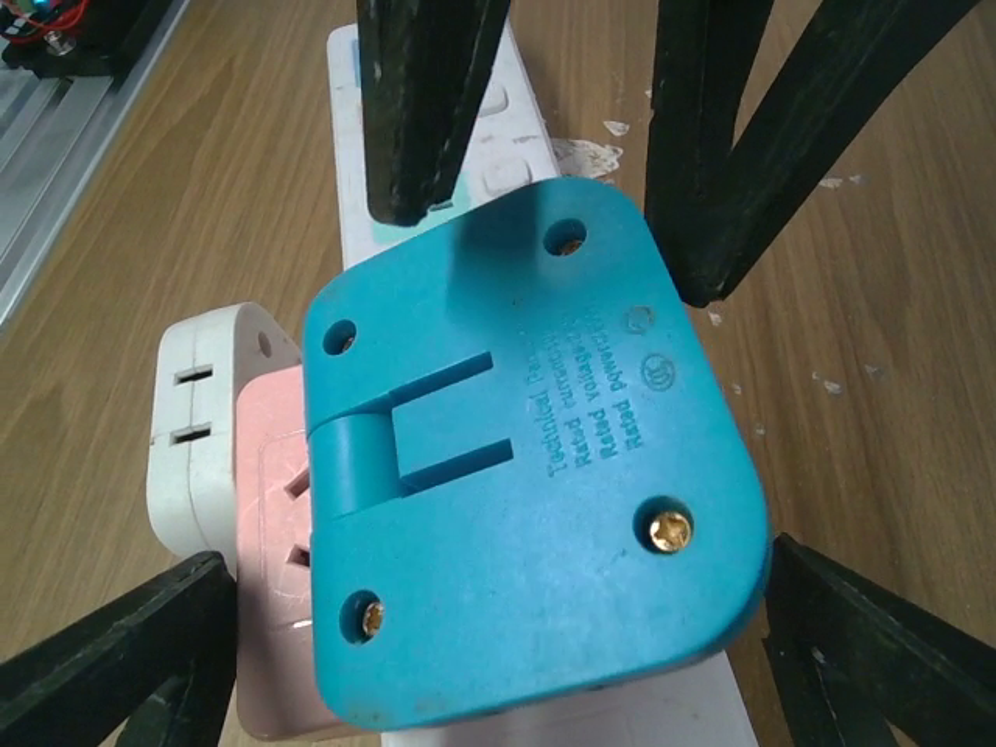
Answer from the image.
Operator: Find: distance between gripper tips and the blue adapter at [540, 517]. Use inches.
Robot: The distance separating the blue adapter at [540, 517] from the fingertips is 1.4 inches.
